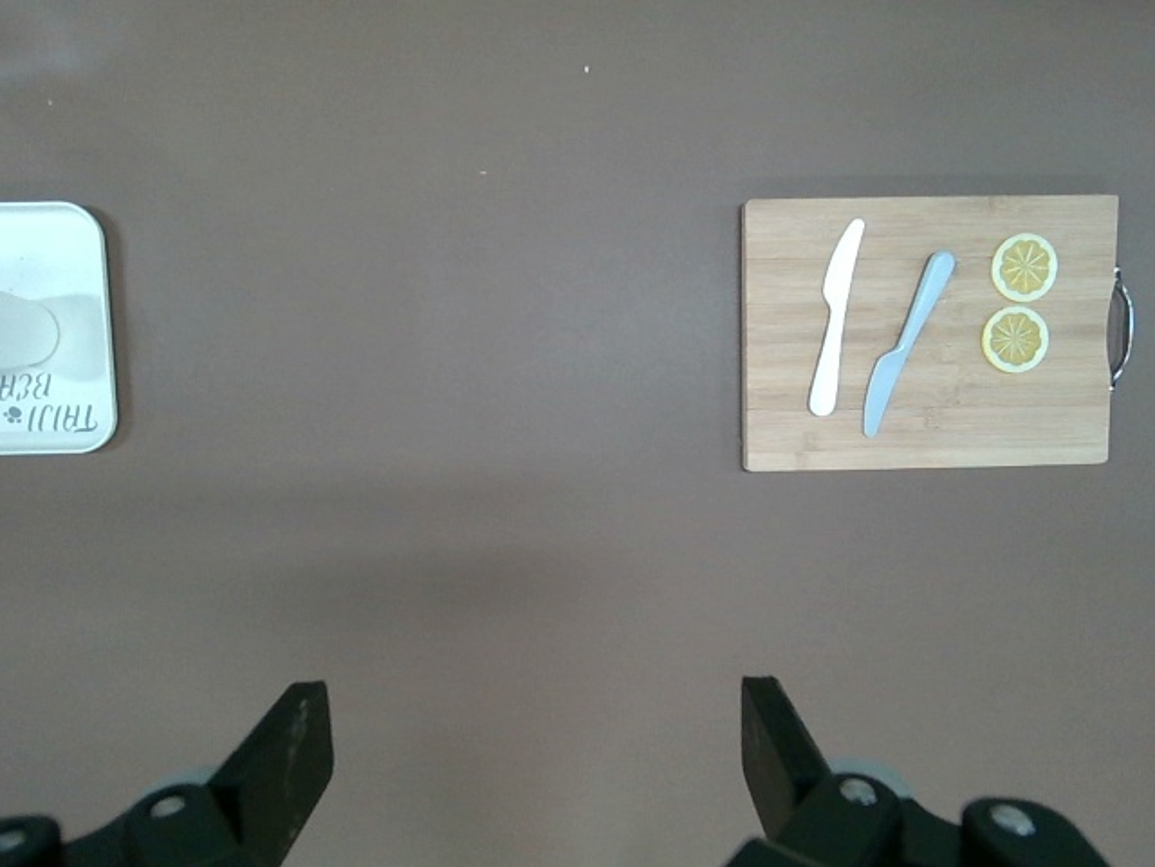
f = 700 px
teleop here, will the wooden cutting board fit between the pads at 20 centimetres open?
no
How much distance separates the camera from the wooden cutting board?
62.2 centimetres
